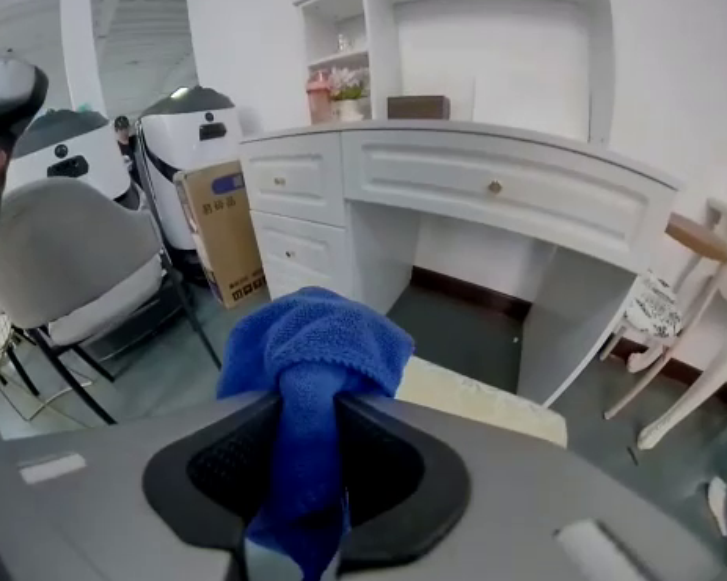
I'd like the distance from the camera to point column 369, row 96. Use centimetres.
71.1
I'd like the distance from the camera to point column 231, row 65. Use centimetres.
99.4
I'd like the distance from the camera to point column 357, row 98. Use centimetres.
70.8
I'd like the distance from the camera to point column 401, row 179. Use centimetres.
43.4
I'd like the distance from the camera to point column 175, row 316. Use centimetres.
95.2
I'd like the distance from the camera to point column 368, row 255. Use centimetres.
71.4
